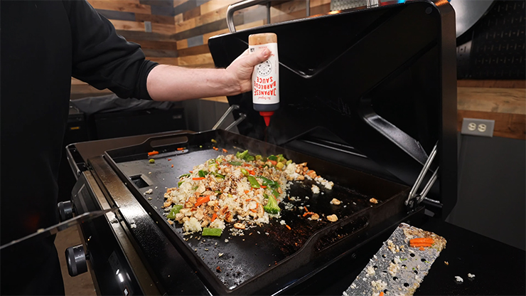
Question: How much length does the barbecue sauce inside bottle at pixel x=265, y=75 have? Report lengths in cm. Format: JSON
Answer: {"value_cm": 22.0}

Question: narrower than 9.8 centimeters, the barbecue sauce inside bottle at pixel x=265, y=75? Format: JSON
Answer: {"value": true}

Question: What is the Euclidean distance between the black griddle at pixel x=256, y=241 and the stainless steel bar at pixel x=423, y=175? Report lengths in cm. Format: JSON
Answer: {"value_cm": 38.5}

